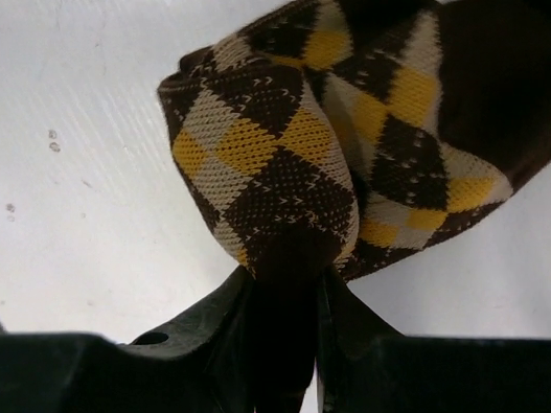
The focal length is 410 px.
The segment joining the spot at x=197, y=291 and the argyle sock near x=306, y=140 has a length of 3.9 in.
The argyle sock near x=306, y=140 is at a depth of 4.3 in.
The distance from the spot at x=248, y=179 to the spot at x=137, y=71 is 3.1 in.
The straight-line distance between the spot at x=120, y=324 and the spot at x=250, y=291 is 4.6 in.
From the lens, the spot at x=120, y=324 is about 7.7 in away.
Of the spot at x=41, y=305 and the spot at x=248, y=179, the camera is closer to the spot at x=248, y=179.
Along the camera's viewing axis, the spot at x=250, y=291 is 4.2 in out.
